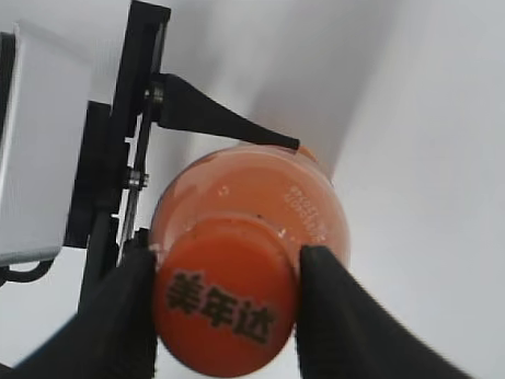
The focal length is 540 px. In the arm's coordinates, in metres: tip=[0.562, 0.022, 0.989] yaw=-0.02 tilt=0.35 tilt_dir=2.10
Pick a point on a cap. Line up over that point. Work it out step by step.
Cap: pixel (225, 308)
Spot straight below the gripper: (229, 290)
Error right in the picture ≈ 0.002 m
Error up in the picture ≈ 0.003 m
Picture right, in the arm's axes = (cos(yaw), sin(yaw)) = (cos(-0.02), sin(-0.02)) = (1.000, -0.020)
Picture up, in the arm's axes = (-sin(yaw), cos(yaw)) = (0.020, 1.000)
Move = error right · picture right + error up · picture up = 0.002 · (1.000, -0.020) + 0.003 · (0.020, 1.000) = (0.002, 0.003) m
Goal = tip + move = (0.562, 0.022) + (0.002, 0.003) = (0.564, 0.025) m
Length of the move = √(0.002² + 0.003²) = 0.004 m
Lined up already (within 0.02 m)? 0.004 < 0.02, so yes
